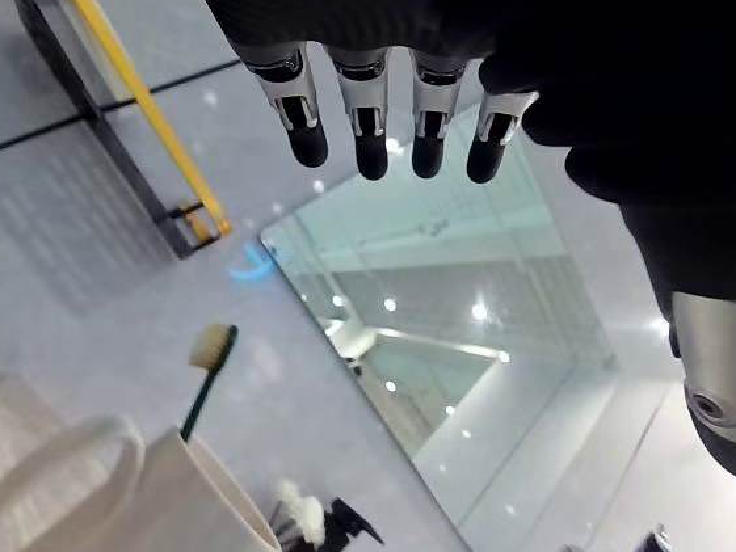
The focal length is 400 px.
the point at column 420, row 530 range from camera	932mm
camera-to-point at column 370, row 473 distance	835mm
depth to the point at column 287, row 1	69mm
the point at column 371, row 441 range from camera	842mm
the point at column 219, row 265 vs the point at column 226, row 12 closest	the point at column 226, row 12
